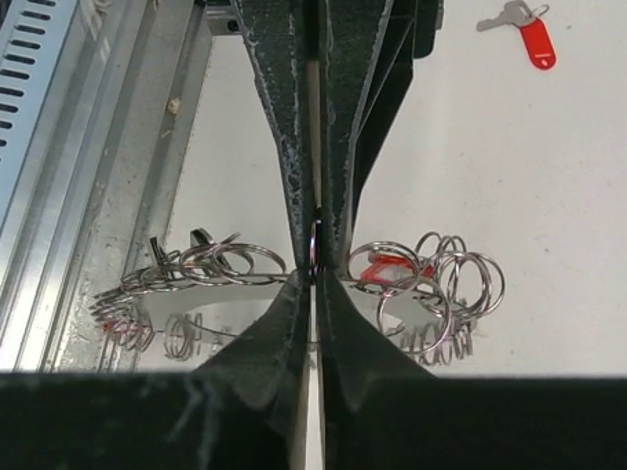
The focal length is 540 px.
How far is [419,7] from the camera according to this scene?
0.527 feet

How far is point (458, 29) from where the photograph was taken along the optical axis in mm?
404

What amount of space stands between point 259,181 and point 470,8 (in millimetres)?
224

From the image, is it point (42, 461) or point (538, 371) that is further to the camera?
point (538, 371)

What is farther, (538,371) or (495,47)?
(495,47)

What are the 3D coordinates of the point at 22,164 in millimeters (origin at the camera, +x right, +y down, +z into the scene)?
(-172, -42, 315)

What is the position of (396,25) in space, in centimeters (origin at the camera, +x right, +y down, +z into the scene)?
(2.4, -6.0, 15.1)

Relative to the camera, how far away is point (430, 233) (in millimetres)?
355

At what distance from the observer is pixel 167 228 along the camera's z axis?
0.323 meters

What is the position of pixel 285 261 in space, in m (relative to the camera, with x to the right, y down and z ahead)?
(-0.017, 0.016, 0.331)

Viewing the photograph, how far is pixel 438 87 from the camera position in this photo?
38.6 cm

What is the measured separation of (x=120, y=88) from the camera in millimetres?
339

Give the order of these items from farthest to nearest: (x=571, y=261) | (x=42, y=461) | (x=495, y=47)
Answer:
1. (x=495, y=47)
2. (x=571, y=261)
3. (x=42, y=461)

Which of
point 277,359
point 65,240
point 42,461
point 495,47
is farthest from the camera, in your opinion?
point 495,47

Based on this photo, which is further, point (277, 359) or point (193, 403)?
point (277, 359)

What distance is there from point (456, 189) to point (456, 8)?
150 millimetres

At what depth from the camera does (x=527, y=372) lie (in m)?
0.346

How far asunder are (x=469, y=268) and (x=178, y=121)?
212 mm

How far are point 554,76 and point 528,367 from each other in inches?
8.86

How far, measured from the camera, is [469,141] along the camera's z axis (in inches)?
14.97

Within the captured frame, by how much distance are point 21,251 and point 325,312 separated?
25.6 cm

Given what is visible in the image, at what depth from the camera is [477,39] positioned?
15.94 inches

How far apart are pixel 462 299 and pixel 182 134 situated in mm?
207
